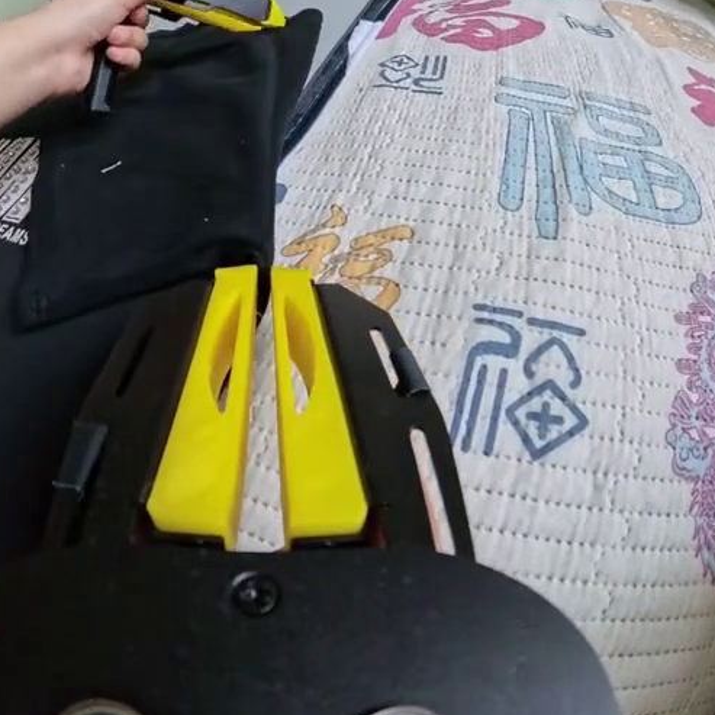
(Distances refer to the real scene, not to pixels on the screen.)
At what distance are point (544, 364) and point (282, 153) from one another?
0.759 feet

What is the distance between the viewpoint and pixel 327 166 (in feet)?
0.90

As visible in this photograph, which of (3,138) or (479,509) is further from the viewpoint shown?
(3,138)

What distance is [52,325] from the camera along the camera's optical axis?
0.21 metres

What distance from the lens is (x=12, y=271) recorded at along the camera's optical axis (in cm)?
23.0

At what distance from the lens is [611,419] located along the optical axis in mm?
190

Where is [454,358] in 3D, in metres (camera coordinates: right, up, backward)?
(0.049, -0.001, -0.209)

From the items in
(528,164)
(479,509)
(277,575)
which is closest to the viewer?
(277,575)

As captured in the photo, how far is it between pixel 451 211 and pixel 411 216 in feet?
0.09

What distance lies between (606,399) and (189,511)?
0.663 feet

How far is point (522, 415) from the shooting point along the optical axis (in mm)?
195

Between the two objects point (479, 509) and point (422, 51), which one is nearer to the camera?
point (479, 509)

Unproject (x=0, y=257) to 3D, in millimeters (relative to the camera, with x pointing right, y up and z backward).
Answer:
(-283, 71, -239)

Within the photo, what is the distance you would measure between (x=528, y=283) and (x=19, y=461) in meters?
0.30

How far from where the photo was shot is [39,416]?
18.4cm

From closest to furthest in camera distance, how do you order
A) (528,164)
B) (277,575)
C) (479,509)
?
(277,575)
(479,509)
(528,164)

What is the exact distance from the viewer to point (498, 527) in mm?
175

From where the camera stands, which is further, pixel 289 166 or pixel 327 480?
pixel 289 166

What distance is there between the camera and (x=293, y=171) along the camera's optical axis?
0.28 meters

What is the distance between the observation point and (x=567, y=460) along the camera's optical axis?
0.18 m

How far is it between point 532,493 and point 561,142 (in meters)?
0.25

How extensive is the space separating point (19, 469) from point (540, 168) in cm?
37.9

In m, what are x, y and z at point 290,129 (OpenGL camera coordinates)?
(-0.047, 0.177, -0.286)
